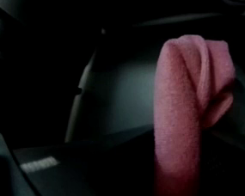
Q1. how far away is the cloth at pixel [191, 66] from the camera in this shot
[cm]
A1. It's roughly 8 centimetres from the lens.

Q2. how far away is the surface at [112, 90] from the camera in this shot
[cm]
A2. It's roughly 20 centimetres from the lens.

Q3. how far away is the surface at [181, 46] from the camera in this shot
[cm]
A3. It's roughly 8 centimetres from the lens.

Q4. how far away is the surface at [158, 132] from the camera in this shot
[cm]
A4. It's roughly 8 centimetres from the lens.

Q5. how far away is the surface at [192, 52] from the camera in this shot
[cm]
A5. It's roughly 8 centimetres from the lens.

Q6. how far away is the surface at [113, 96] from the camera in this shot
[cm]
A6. It's roughly 20 centimetres from the lens.

